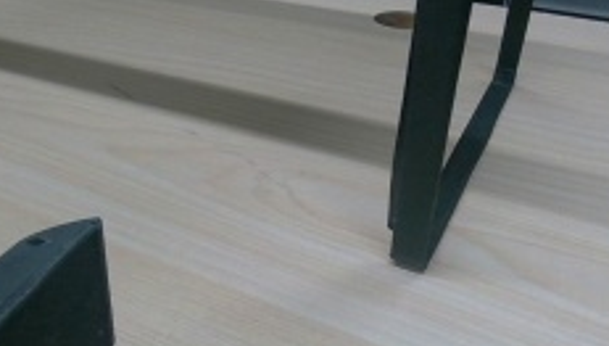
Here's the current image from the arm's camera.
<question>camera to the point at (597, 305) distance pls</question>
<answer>3.1 in</answer>
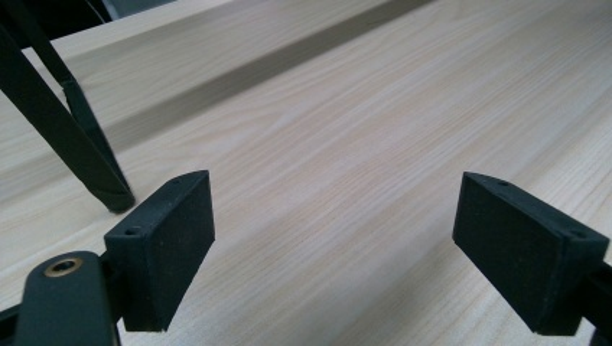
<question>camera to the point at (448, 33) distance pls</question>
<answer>12.7 in</answer>
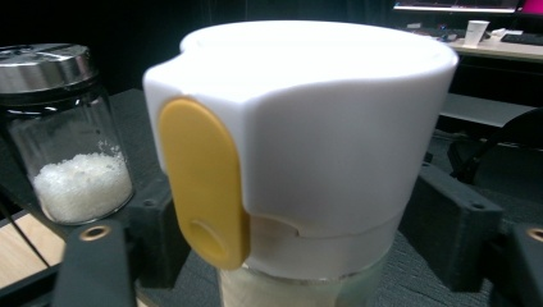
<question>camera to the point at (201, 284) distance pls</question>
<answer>11.9 in</answer>
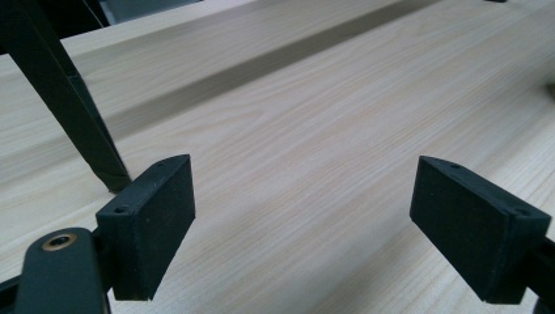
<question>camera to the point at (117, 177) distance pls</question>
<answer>7.1 in</answer>
